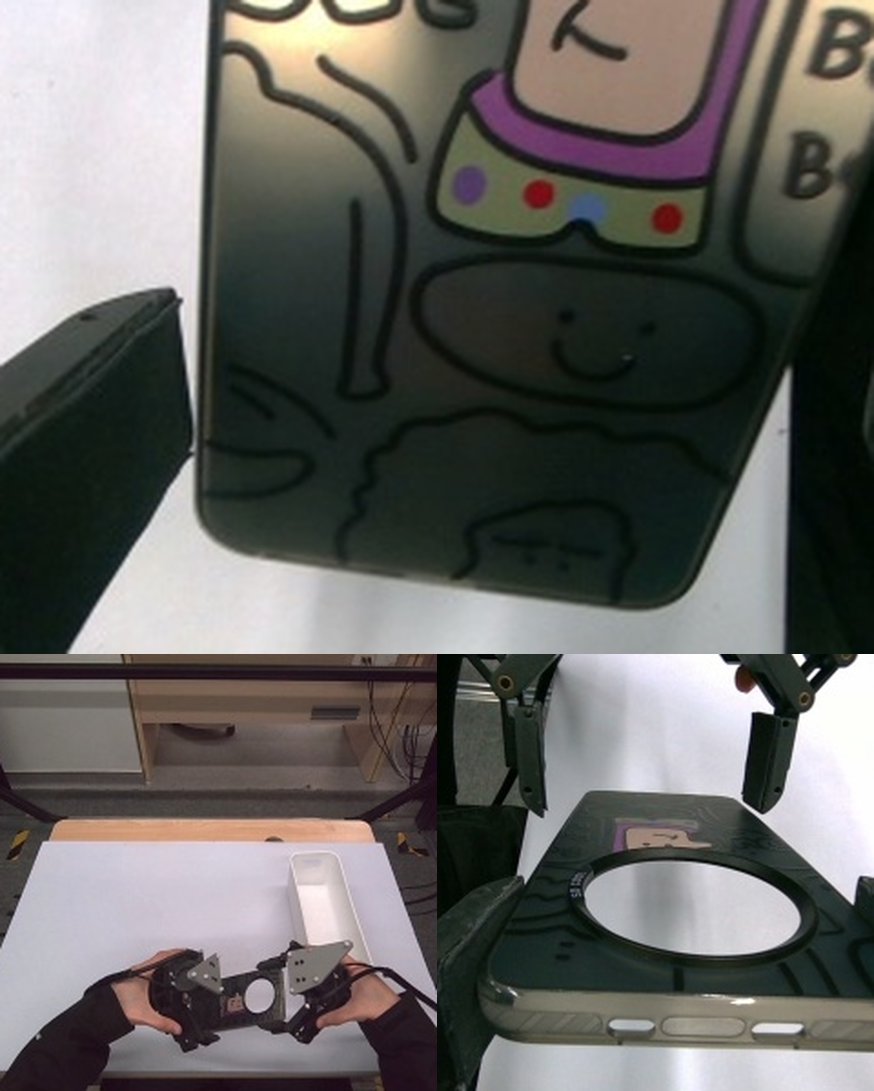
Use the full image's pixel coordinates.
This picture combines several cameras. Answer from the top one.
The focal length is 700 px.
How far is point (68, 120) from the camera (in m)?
0.181
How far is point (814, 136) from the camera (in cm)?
8.0
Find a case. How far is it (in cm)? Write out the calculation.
Pixel: (512, 254)
Edge pixels: (202, 229), (832, 247)
Span in the image = √((832 − 202)² + (247 − 229)²) = 630 px
True span ≈ 7.9 cm
Distance = focal length × true span ÷ span in the image = 700 × 7.9 ÷ 630 = 8.8 cm
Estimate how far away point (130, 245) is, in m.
0.174
